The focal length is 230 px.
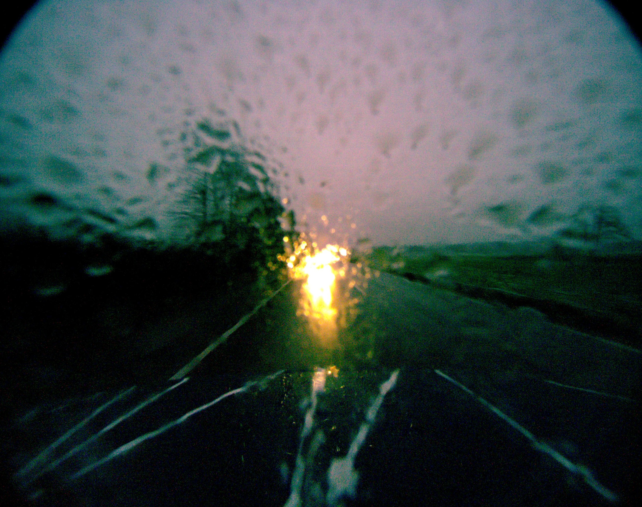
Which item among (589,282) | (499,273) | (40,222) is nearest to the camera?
(40,222)

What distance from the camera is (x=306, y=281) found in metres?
13.6

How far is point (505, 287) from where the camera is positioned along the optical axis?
16.1 meters

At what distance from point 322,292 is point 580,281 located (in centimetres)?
2383

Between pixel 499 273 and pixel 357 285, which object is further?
pixel 499 273

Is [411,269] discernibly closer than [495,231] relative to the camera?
No

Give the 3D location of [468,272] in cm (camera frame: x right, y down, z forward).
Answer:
(1824, 202, 2808)

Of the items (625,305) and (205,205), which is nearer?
(625,305)

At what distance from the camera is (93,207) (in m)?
6.76

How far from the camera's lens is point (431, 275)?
24.2m

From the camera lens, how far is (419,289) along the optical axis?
10.4 m

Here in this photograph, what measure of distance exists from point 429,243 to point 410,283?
11.0 metres

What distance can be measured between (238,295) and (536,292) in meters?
17.8

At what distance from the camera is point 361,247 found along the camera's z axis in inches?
97.7

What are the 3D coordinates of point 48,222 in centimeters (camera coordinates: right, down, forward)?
(-708, -87, 584)

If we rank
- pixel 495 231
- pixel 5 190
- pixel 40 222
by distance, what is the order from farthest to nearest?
pixel 40 222 → pixel 5 190 → pixel 495 231

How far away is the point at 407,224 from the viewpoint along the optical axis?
92.8 inches

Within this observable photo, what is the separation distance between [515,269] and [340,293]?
34.9 metres

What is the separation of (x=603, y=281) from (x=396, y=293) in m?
22.6

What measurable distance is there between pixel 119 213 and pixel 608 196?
11311 millimetres

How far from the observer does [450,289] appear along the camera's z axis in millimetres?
10645

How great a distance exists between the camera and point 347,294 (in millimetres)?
8990

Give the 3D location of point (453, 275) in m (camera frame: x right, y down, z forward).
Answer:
(14.06, 2.10, 24.09)
